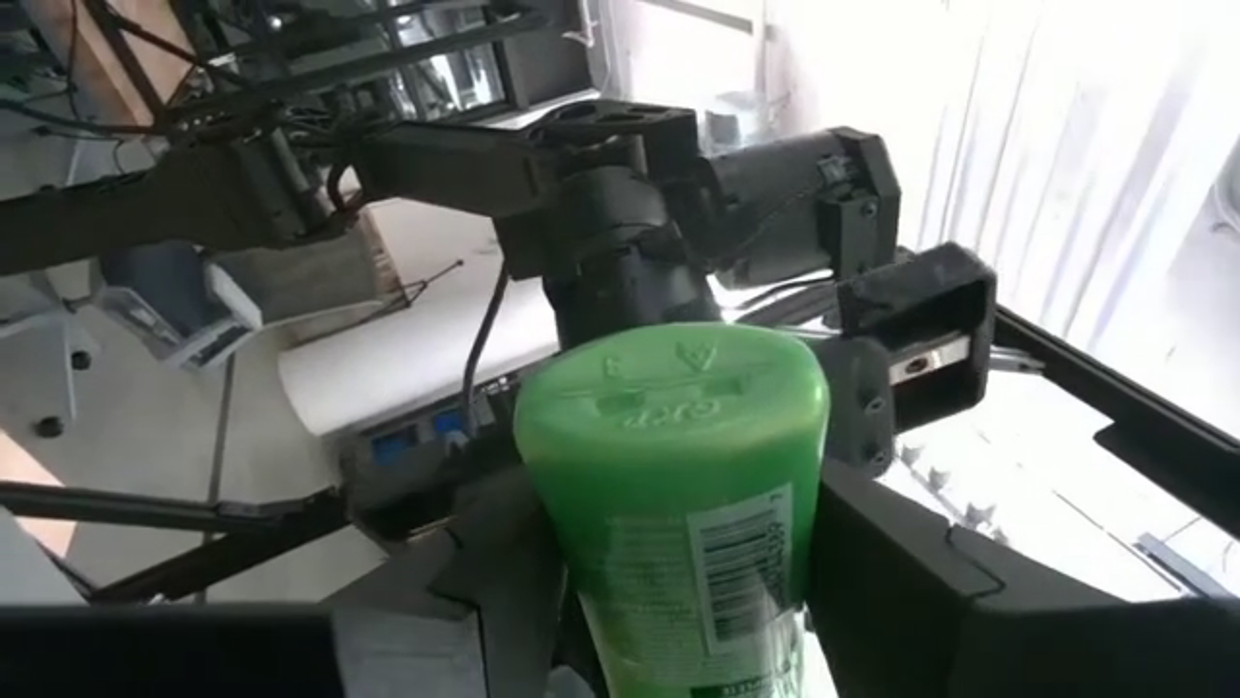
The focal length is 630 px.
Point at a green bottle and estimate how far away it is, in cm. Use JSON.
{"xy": [677, 493], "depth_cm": 7.2}
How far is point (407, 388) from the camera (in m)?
4.871
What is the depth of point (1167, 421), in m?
0.572
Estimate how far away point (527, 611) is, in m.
0.076
